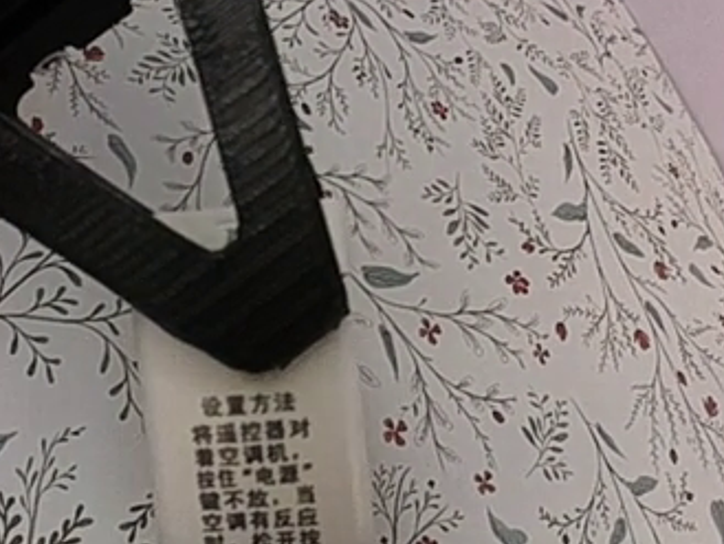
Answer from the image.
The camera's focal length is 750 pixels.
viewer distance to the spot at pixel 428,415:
363 millimeters
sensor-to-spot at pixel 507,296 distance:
428 millimeters
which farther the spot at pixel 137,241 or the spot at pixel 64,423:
the spot at pixel 64,423
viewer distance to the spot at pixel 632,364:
455 millimeters
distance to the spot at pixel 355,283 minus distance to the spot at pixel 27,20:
284 millimeters
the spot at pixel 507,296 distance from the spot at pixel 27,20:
360 millimeters
